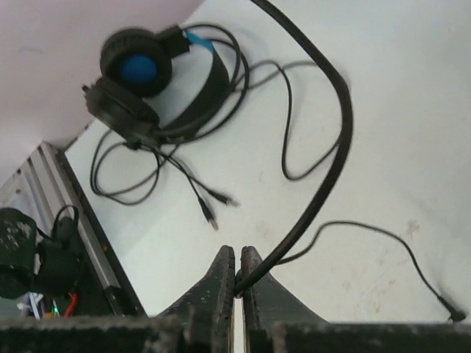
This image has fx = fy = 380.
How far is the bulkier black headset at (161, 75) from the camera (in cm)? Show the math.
Real span ≈ 17.7 cm
Opposite edges: (114, 131), (196, 35)
Span in the image = sqrt((196 - 114)^2 + (131 - 35)^2) = 126 px
Depth = focal length * real span / span in the image = 380 * 17.7 / 126 = 53.4 cm
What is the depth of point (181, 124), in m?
0.461
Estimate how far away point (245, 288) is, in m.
0.102
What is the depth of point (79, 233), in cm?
54.0
